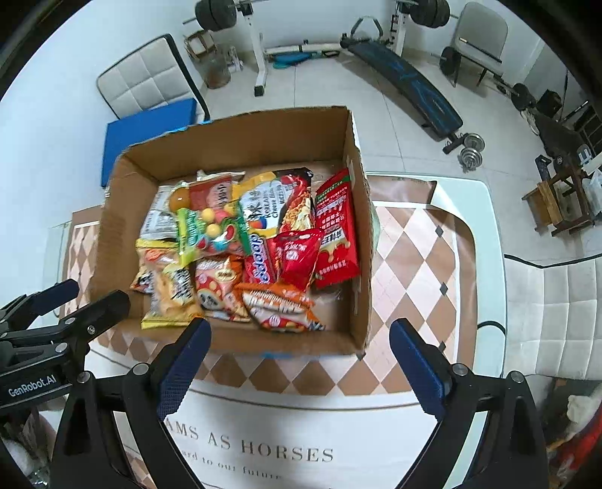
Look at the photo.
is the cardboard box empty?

no, it has a bunch of snack packets in it.

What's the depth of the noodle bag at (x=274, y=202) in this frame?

Roughly 0.308 m from the viewpoint.

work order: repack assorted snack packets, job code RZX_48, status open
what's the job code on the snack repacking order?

RZX_48

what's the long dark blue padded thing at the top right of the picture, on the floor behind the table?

it's a weight bench.

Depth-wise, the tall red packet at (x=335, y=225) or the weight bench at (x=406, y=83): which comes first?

Closer: the tall red packet

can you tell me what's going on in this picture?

two black gripper arms reach toward an open cardboard box of colourful snack packets on a table with a diamond-pattern cover, with chairs and workout gear on the tiled floor around it.

